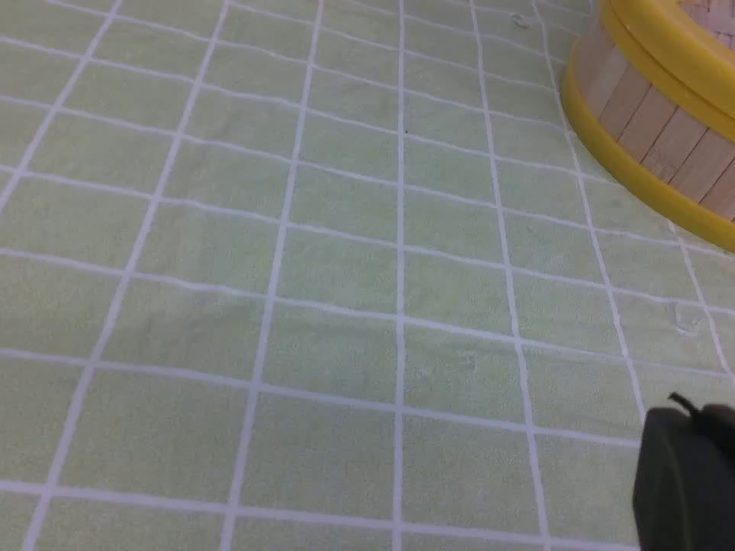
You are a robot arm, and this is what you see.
Q: What depth does the camera see the spot at pixel column 389, row 203 at? Answer in cm. Number only.
A: 29.8
Q: Can you tell me which is farther away, the spot at pixel column 606, row 458 or the spot at pixel column 436, row 213?
A: spot at pixel column 436, row 213
Q: Please compare the spot at pixel column 480, row 430 and the spot at pixel column 470, row 252 and say which is nearer to the camera.
A: spot at pixel column 480, row 430
Q: What's the camera's distance to the spot at pixel column 579, row 299? Answer in cm. Number only.
A: 28.8
